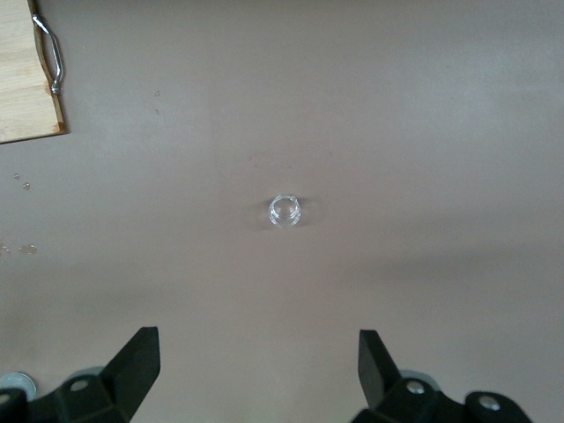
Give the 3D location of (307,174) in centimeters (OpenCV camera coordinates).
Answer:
(3.9, -6.3, 56.6)

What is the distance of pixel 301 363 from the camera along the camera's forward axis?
0.625 m

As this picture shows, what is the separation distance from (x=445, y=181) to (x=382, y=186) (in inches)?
4.17

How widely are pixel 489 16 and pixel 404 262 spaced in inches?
16.14

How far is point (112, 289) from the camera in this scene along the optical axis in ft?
1.983

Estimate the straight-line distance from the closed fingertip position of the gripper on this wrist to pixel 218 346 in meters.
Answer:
0.505

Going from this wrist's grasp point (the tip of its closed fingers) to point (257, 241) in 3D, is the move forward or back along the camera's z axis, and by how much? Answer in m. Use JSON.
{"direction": "forward", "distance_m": 0.422}

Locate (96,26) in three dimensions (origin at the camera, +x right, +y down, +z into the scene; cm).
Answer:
(-29.5, -29.2, 53.0)

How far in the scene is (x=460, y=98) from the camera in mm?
542

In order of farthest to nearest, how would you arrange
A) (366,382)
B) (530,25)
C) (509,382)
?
1. (509,382)
2. (530,25)
3. (366,382)

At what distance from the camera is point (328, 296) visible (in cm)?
60.2

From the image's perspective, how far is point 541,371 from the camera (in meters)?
0.621

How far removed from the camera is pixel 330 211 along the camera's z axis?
576 millimetres

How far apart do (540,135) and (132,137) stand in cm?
66.8

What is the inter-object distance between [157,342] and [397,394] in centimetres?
12.0

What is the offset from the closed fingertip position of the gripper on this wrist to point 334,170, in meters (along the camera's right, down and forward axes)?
(0.093, -0.130, 0.401)

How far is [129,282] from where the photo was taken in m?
0.602

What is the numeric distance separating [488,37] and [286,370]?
654 millimetres

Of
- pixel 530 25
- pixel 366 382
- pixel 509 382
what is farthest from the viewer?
pixel 509 382

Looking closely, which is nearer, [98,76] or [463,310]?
[98,76]

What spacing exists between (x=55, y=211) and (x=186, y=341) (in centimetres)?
32.1

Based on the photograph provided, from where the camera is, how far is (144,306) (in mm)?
609

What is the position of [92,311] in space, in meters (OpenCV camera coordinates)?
(-0.348, 0.178, 0.612)

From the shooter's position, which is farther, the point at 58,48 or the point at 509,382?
the point at 509,382

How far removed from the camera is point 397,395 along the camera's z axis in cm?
10.2

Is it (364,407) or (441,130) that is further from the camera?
(364,407)

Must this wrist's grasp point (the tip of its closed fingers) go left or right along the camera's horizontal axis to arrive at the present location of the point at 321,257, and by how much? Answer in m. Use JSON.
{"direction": "right", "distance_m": 0.074}
